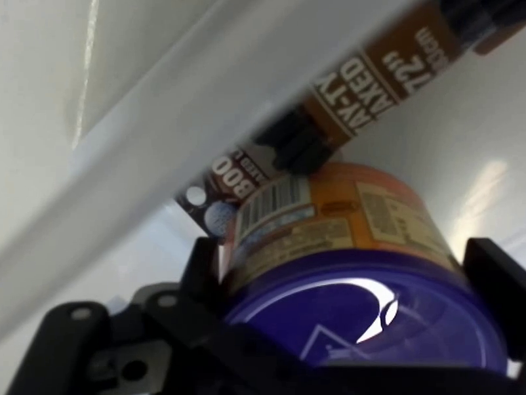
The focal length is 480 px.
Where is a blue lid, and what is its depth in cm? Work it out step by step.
Position in the image: (359, 272)
Opposite edges: (234, 303), (486, 312)
Apparent span = sqrt((486 - 234)^2 + (312 - 303)^2) = 252 px
True span: about 6.6 cm
Depth = focal length * true span / apparent span = 480 * 6.6 / 252 = 12.6 cm
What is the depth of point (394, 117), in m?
0.186
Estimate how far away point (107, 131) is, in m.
0.201
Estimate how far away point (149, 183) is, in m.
0.210
